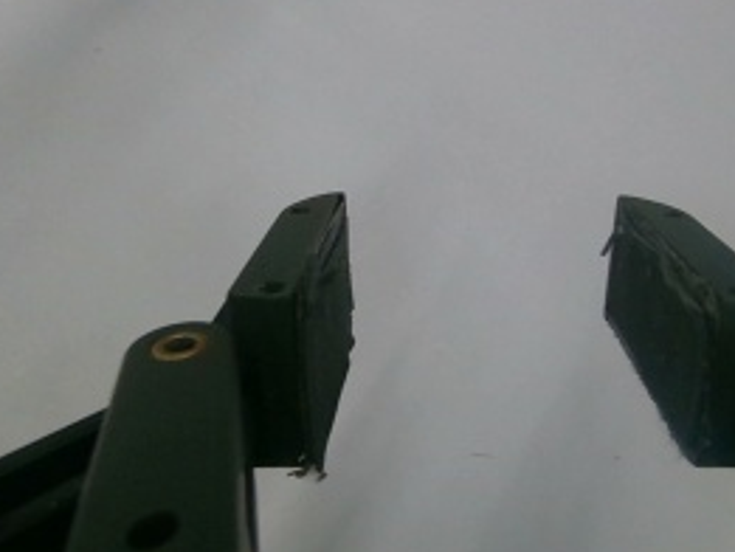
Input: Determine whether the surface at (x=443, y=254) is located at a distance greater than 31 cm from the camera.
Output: nope
